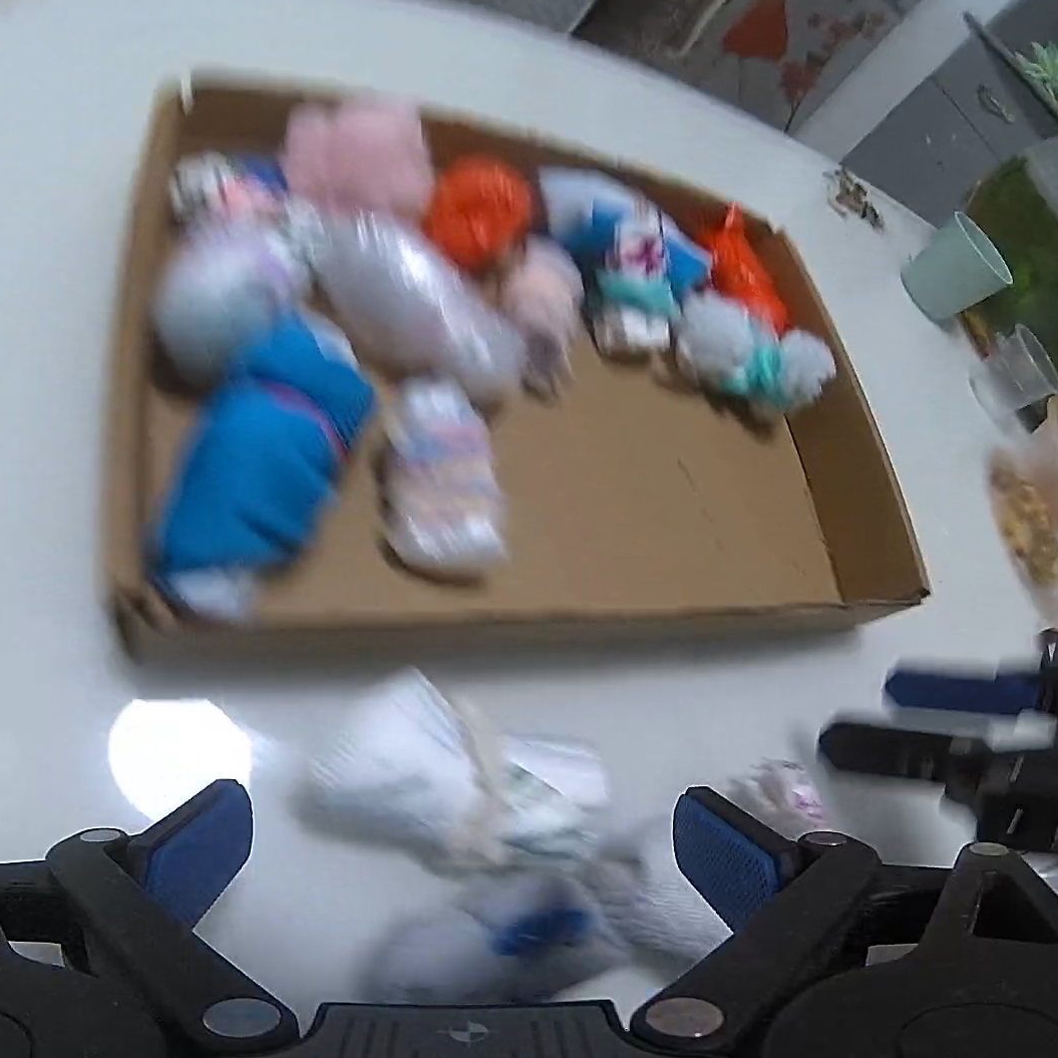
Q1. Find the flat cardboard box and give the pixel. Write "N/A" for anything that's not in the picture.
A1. <651, 538>

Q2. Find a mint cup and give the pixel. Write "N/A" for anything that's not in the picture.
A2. <955, 266>

